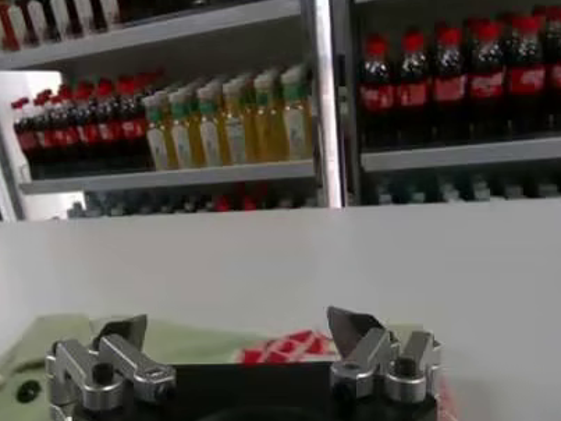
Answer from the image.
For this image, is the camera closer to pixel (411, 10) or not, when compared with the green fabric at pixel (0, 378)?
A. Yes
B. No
B
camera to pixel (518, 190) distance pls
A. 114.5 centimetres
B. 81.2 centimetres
A
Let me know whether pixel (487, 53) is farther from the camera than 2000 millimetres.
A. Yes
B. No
B
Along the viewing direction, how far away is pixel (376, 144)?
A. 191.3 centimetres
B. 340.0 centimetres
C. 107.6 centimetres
C
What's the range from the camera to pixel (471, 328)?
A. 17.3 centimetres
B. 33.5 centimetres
B
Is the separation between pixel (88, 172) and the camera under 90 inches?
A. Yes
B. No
A
